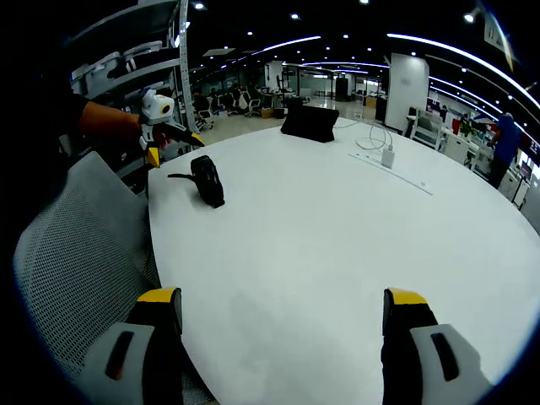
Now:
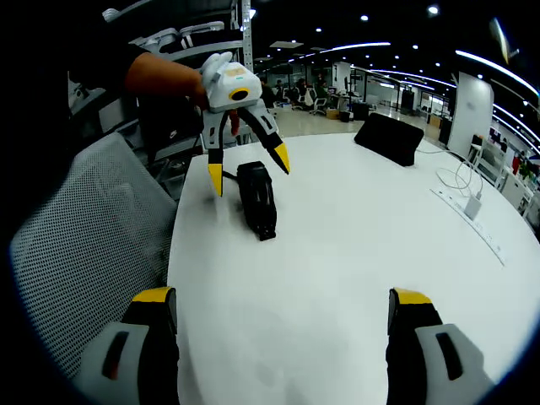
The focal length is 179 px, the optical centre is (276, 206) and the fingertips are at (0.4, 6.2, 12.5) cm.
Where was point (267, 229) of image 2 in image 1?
[218, 200]
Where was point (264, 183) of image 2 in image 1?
[210, 167]
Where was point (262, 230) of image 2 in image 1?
[215, 201]
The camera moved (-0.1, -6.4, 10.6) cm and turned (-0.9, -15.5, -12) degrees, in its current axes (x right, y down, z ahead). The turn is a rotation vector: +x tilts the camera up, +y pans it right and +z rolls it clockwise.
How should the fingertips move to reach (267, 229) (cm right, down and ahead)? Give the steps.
Same point in image 1: (218, 200)
Lens distortion: small
With the camera's turn undone = (218, 200) rotated by (0.9, 15.5, 12) degrees = (271, 191)
Disparity in y = 191 - 229 = -38 px
Pixels from centre = 191 - 206 = -15 px
Depth = (focal length · move down - pixels from centre · move ahead) / disparity = (179 · (-6.4) - (-15) · 10.6) / (-38) = (-1145.6 - (-159)) / (-38) = -986.6 / (-38) = 26.0 cm
Right of the camera = (x - centre x) · depth / focal length = (267 - 276) · 26.0 / 179 = -1.3 cm
Down from the camera = (y - centre y) · depth / focal length = (229 - 206) · 26.0 / 179 = 3.3 cm
Offset = (right, down, depth) - fingertips = (-1.3, 3.3, 26.0) - (0.4, 6.2, 12.5) = (-1.7, -2.9, 13.5) cm
Between the fingers? no
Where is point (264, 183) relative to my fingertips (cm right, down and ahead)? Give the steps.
Same point in image 1: (210, 167)
Lens distortion: too large to triangulate
Estimated depth ≈ 24.1 cm
Right of the camera = (x - centre x) · depth / focal length = (264 - 276) · 24.1 / 179 = -1.6 cm
Down from the camera = (y - centre y) · depth / focal length = (183 - 206) · 24.1 / 179 = -3.1 cm
Offset = (right, down, depth) - fingertips = (-1.6, -3.1, 24.1) - (0.4, 6.2, 12.5) = (-2.0, -9.3, 11.6) cm
Between the fingers? no
